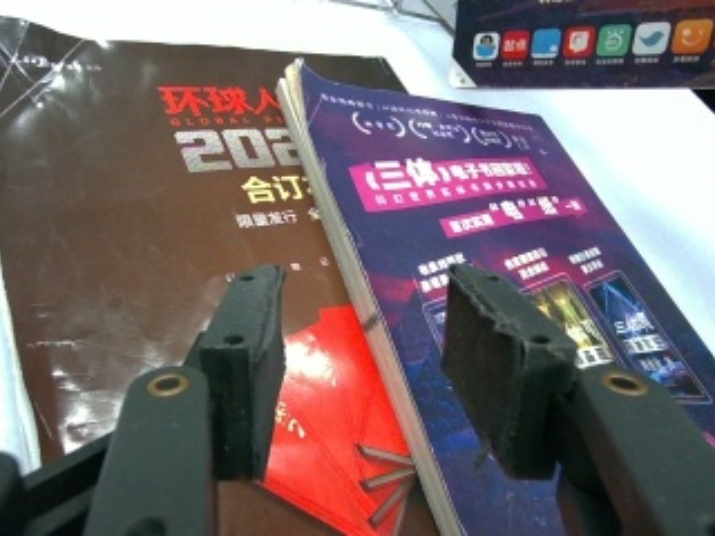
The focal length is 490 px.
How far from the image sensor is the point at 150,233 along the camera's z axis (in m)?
0.164

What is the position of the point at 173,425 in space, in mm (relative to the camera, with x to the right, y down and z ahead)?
(-23, 20, 60)

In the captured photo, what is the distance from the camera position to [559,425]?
0.240 feet

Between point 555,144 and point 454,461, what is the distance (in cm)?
22.4

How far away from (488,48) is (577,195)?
0.315 feet

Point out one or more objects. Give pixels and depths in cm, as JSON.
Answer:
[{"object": "dark brown magazine", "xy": [110, 224], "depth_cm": 16.0}]

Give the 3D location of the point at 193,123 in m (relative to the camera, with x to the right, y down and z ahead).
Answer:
(-0.070, -0.061, 0.201)

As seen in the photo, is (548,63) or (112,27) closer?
(112,27)

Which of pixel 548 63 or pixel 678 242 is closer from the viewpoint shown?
pixel 548 63

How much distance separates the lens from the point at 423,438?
0.155 m

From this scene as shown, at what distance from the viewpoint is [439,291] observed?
7.60 inches

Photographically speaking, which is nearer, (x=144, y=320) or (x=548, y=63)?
(x=144, y=320)

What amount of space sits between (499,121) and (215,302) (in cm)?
20.8

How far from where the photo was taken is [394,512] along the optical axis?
0.147m

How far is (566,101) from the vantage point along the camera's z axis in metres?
0.372

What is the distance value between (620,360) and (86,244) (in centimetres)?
21.5

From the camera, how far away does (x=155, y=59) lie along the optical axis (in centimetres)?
21.3

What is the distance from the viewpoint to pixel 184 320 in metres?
0.152
